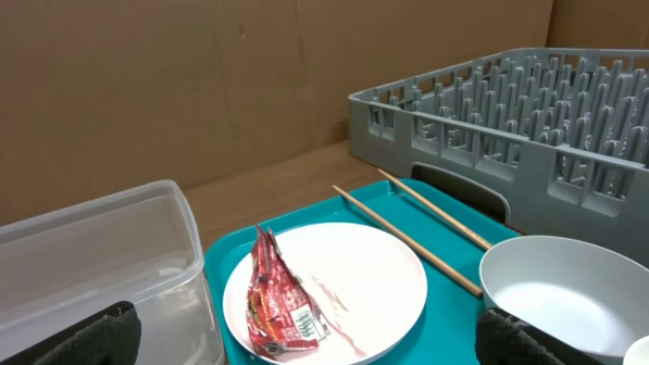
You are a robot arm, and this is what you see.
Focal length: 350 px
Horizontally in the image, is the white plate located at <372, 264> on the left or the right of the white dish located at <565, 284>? left
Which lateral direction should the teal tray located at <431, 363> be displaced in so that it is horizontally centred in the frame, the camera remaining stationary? left
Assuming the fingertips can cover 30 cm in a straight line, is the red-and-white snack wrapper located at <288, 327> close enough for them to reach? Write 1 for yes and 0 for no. 1
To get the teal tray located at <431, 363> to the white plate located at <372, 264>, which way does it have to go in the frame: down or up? up
